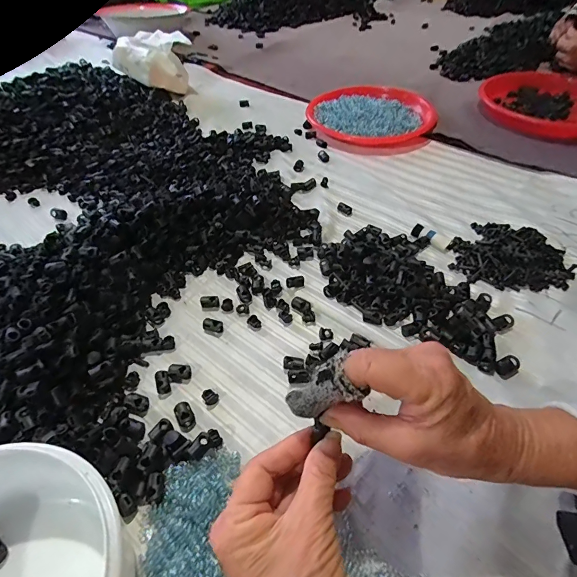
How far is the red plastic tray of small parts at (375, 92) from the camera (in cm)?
66.8
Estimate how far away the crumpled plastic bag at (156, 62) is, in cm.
78.1
